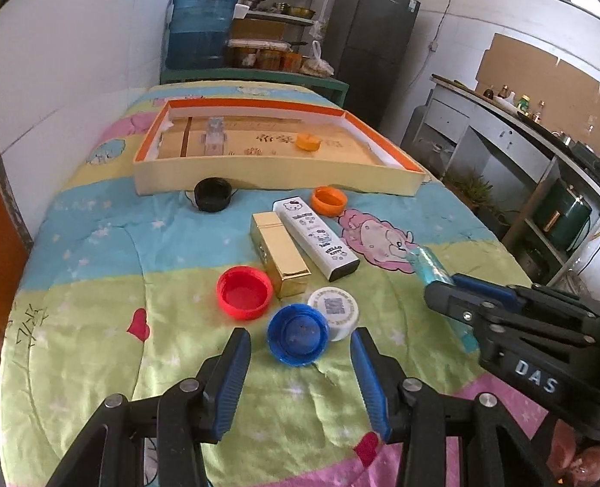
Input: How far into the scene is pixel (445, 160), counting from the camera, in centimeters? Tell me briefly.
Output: The camera sees pixel (445, 160) at a depth of 139.1 centimeters.
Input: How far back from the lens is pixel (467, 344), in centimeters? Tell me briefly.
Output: From where the picture was taken, pixel (467, 344) is about 13.3 centimeters away.
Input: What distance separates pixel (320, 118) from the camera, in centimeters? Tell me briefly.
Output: Pixel (320, 118) appears at a camera distance of 42.0 centimeters.
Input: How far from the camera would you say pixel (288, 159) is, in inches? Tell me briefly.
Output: The z-distance from the camera to pixel (288, 159) is 8.5 inches.
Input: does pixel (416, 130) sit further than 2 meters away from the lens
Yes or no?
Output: no
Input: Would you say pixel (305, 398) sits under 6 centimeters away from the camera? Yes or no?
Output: no
